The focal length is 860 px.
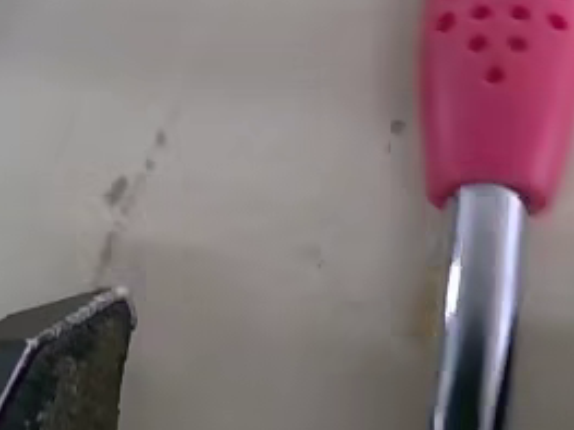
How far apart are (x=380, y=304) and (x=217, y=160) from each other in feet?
0.10

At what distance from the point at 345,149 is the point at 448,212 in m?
0.02

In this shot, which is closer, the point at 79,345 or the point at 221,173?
the point at 79,345

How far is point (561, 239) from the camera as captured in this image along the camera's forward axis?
102 millimetres

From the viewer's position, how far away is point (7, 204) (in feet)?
0.37

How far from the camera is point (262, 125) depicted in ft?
0.37

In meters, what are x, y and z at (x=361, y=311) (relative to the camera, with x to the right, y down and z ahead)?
(0.009, 0.012, 0.102)

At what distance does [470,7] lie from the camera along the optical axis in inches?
4.31

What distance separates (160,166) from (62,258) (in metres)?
0.02

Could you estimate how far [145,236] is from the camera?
0.358 ft

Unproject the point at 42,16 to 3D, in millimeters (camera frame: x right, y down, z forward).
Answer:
(-35, -28, 124)

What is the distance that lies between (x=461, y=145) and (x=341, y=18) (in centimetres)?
2.8

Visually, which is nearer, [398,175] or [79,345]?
[79,345]

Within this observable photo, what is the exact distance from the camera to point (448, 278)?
0.10 metres

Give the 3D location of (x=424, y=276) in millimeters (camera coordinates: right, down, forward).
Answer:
(17, 7, 103)

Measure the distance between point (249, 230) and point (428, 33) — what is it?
1.36 inches

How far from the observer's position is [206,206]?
0.11 m

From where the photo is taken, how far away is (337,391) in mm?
98

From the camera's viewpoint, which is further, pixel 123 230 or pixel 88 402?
pixel 123 230

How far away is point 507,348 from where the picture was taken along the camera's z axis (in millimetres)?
96
